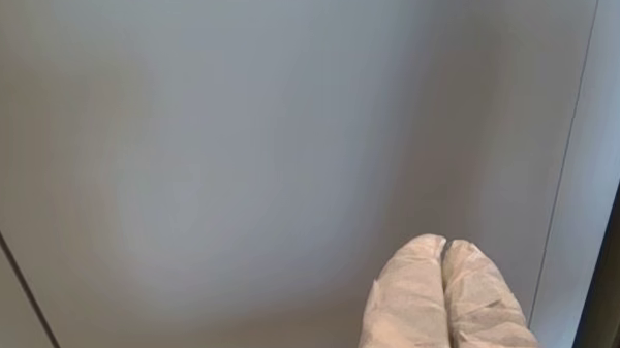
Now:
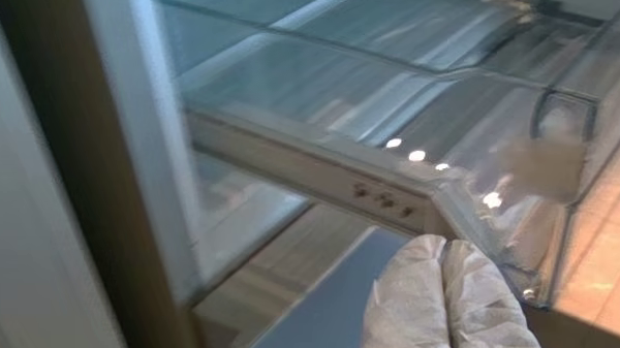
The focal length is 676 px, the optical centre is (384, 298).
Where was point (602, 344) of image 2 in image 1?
out of view
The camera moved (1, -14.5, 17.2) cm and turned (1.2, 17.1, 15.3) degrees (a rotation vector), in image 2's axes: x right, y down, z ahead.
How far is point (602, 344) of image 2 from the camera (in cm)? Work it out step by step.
Match in image 1: out of view, so can't triangulate
Estimated depth ≈ 148.6 cm
